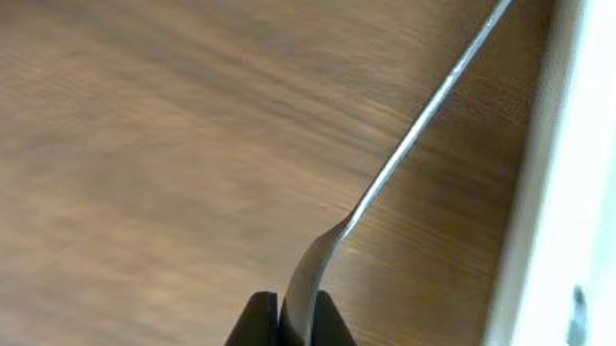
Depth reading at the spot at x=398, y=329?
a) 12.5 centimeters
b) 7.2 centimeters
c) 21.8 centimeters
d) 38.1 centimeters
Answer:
c) 21.8 centimeters
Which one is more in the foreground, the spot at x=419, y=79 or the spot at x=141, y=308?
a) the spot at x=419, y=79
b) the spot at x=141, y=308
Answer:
b) the spot at x=141, y=308
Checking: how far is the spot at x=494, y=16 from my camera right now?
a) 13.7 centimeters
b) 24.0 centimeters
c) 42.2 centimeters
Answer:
b) 24.0 centimeters
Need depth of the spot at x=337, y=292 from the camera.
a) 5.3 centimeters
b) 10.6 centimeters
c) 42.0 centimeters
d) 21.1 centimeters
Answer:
d) 21.1 centimeters
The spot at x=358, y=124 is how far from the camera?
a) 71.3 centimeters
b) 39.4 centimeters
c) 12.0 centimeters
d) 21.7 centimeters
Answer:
d) 21.7 centimeters
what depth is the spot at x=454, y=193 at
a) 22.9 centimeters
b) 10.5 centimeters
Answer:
a) 22.9 centimeters
